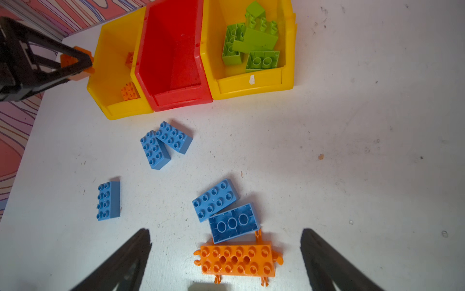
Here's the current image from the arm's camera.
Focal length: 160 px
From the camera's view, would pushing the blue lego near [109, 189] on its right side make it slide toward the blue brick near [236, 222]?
no

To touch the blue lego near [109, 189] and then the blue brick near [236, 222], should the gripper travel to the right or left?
right

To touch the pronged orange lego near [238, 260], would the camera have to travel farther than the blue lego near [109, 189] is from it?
no

